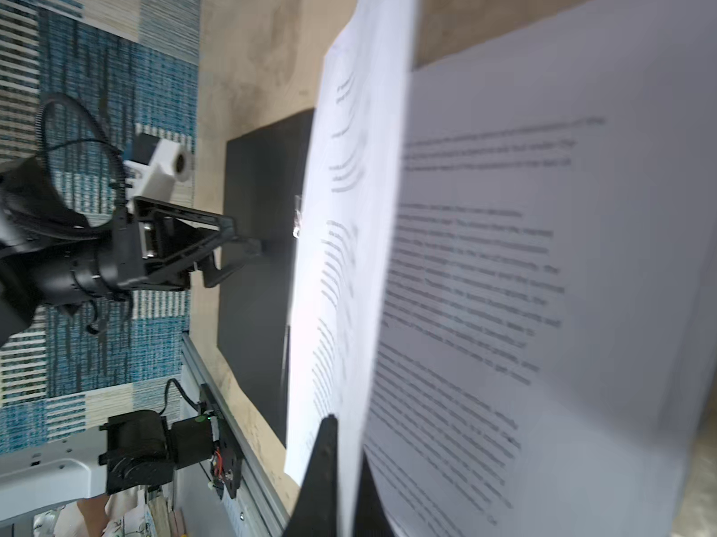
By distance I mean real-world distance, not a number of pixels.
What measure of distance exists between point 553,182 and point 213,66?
1.878 ft

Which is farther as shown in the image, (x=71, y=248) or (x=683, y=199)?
(x=71, y=248)

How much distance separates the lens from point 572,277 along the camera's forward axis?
0.405 feet

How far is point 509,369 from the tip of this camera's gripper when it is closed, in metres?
0.088

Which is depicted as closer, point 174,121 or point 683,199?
point 683,199

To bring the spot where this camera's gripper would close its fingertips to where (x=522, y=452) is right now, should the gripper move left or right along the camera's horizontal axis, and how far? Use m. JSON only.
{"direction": "right", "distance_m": 0.078}

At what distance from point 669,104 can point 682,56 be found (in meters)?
0.013

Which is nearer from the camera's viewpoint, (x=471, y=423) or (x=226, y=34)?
(x=471, y=423)

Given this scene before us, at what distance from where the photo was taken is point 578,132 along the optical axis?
121 mm

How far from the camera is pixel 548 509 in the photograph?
13.1 centimetres

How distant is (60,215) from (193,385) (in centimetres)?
48.0

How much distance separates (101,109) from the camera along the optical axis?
54.8 cm

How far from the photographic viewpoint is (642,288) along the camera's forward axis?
0.109m

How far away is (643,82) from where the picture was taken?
0.354 feet

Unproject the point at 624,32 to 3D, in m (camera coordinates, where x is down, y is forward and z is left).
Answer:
(-0.077, 0.111, -0.092)

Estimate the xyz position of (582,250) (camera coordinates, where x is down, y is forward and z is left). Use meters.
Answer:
(-0.006, 0.121, -0.084)

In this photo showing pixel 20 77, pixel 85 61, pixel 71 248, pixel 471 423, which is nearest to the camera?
pixel 471 423

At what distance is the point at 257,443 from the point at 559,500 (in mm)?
329

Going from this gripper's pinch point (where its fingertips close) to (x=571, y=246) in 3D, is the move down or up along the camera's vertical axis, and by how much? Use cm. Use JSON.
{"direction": "up", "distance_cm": 5.8}

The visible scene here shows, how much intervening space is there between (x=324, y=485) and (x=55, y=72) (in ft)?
2.573

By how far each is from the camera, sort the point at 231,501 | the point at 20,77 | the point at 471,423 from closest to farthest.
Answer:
the point at 471,423, the point at 231,501, the point at 20,77

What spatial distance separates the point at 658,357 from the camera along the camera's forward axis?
0.107 metres

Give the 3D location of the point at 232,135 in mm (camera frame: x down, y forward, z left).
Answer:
(-182, 426, 185)

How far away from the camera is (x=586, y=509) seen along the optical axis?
4.77 inches

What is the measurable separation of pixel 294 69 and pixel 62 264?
273 millimetres

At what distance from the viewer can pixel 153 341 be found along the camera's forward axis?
2.224ft

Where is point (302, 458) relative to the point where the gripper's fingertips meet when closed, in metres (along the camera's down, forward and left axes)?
(0.106, 0.169, 0.042)
